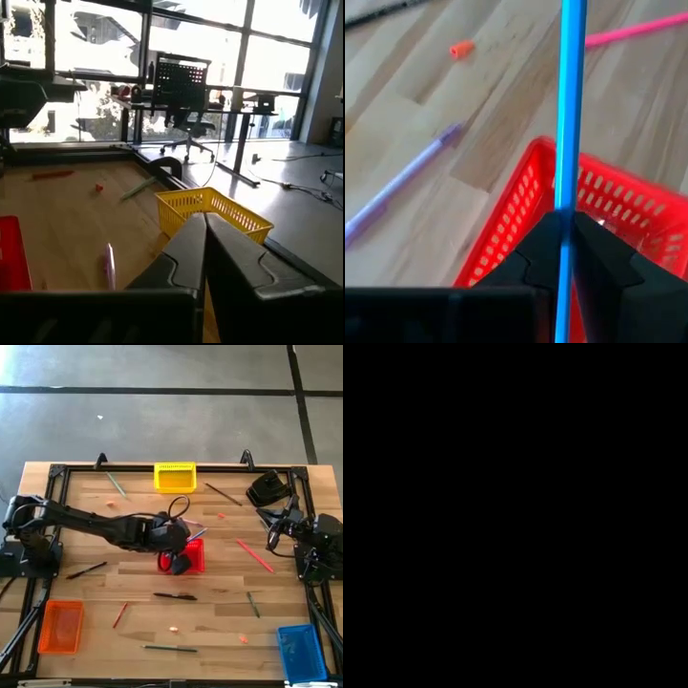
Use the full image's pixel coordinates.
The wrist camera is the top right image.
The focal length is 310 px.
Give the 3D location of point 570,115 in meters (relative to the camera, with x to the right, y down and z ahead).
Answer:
(0.016, -0.017, 0.091)

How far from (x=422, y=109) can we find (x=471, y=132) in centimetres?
4.9

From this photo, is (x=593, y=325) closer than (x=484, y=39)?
Yes

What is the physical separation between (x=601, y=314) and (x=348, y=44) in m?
0.33

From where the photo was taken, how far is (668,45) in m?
0.28

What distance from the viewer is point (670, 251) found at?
0.18m

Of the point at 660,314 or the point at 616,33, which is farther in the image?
the point at 616,33

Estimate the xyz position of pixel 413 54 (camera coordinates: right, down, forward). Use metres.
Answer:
(-0.095, -0.109, 0.295)

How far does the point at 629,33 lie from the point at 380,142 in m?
0.25

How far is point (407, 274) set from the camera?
0.23 metres

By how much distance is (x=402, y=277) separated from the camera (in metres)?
0.22

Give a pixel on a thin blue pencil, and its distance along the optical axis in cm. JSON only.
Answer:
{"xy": [570, 105], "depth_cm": 9.1}

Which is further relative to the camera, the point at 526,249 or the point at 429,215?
the point at 429,215

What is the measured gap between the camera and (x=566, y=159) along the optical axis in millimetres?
94

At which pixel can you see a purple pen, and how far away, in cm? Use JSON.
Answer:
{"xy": [390, 192], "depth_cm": 24.7}

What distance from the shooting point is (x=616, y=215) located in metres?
0.22

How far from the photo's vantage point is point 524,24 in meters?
0.30

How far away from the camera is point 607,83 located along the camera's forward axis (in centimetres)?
27.1

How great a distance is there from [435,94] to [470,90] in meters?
0.03
